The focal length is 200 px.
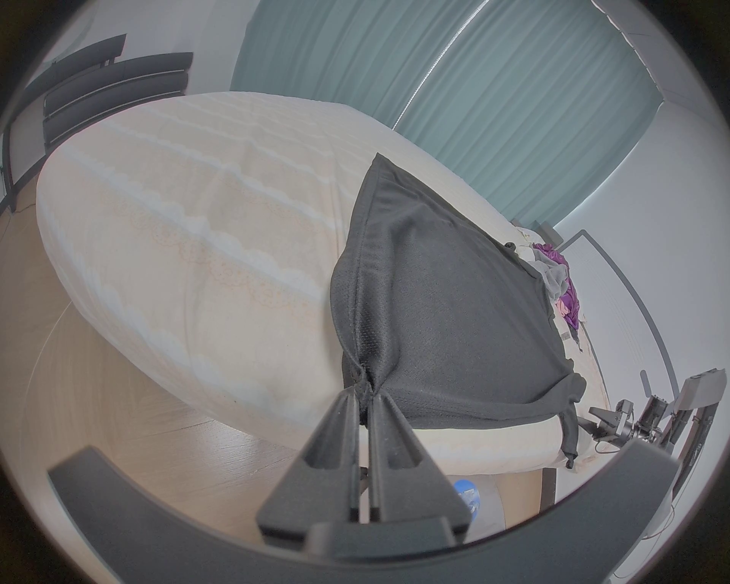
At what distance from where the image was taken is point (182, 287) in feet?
0.297

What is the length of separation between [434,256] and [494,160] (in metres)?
1.709

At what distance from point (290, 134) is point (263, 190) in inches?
7.97

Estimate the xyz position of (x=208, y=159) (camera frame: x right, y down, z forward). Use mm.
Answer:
(-162, -138, 147)

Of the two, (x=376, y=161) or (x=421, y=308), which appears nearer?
(x=421, y=308)

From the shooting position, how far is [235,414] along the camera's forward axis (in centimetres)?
9.4

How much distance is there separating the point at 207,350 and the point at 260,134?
305mm

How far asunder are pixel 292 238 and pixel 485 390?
0.220 meters

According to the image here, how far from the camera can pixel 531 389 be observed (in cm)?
19.4

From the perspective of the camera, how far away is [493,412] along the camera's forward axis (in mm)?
147

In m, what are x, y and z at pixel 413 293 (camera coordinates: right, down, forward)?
(0.045, 0.001, 0.177)

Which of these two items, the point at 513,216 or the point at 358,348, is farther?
the point at 513,216

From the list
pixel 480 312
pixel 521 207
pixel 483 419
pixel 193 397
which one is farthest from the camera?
pixel 521 207

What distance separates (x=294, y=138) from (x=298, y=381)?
346mm

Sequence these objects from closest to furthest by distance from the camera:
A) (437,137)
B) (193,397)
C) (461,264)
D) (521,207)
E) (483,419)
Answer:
(193,397) → (483,419) → (461,264) → (437,137) → (521,207)

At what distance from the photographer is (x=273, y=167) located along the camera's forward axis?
0.621ft

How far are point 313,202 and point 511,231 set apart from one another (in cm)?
121.5

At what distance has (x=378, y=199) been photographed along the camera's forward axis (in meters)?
0.246

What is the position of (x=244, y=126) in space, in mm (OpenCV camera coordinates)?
(-187, -259, 220)

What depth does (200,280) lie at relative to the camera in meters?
0.098

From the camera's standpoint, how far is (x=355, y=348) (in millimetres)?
115

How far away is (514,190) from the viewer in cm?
133.3

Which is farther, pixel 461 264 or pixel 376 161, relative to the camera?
pixel 376 161
